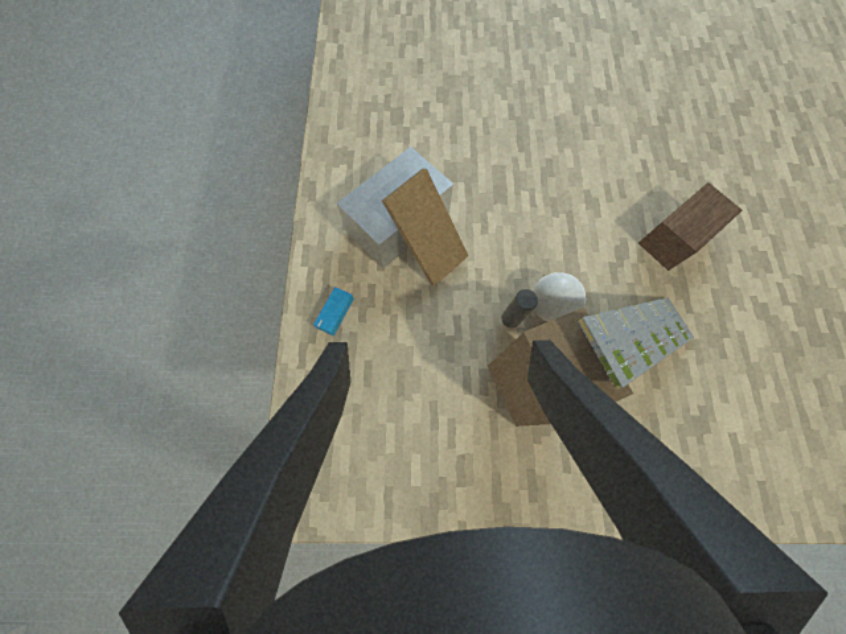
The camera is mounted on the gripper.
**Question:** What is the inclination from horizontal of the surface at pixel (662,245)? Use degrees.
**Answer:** 90 degrees.

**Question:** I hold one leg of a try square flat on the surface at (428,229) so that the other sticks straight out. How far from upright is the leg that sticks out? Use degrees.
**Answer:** 49 degrees.

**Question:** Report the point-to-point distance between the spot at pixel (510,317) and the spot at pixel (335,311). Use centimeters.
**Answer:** 19.4cm.

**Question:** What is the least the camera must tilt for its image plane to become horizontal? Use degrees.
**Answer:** 17 degrees.

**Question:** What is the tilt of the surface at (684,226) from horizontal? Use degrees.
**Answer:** 0 degrees.

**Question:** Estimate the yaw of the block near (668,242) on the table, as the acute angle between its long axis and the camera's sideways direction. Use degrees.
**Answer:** 40 degrees.

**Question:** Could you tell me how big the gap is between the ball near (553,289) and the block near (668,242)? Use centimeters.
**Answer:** 11.9cm.

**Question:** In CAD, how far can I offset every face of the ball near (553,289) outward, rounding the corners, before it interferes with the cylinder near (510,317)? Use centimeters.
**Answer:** 1.0cm.

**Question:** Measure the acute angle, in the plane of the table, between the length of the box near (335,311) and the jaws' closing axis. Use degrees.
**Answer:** 65 degrees.

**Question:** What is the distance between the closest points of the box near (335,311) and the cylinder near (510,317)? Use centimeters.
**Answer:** 17.4cm.

